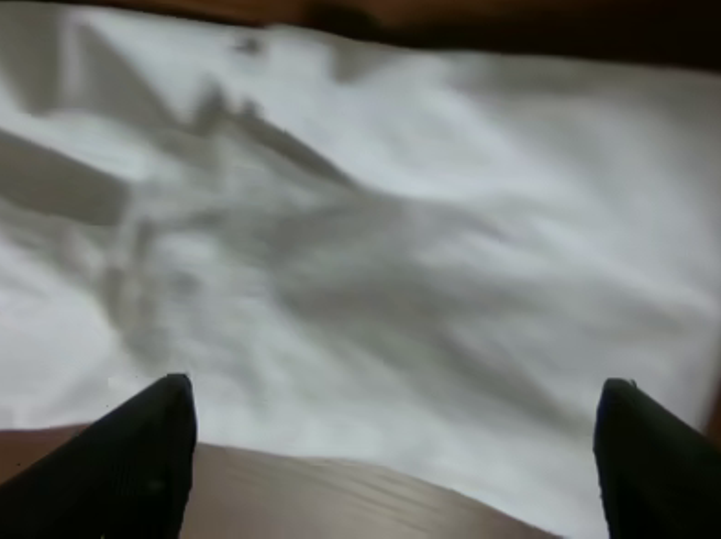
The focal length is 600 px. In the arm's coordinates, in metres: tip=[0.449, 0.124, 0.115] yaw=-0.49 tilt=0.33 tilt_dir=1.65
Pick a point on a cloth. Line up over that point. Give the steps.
Cloth: at (404, 237)
Going straight down, the gripper lands at: (456, 265)
Error right in the image ≈ -0.018 m
Error up in the image ≈ 0.008 m
Image right, in the arm's axes = (cos(yaw), sin(yaw)) = (cos(-0.49), sin(-0.49)) = (0.882, -0.471)
Image up, in the arm's axes = (-sin(yaw), cos(yaw)) = (0.471, 0.882)
Move = error right × image right + error up × image up = -0.018 × (0.882, -0.471) + 0.008 × (0.471, 0.882) = (-0.012, 0.016) m
Target = tip + move = (0.449, 0.124) + (-0.012, 0.016) = (0.437, 0.140) m
Length of the move = √((-0.012)² + 0.016²) = 0.02000 m
Lined up before moving (within 0.02 m)? 0.02000 ≥ 0.02, so no
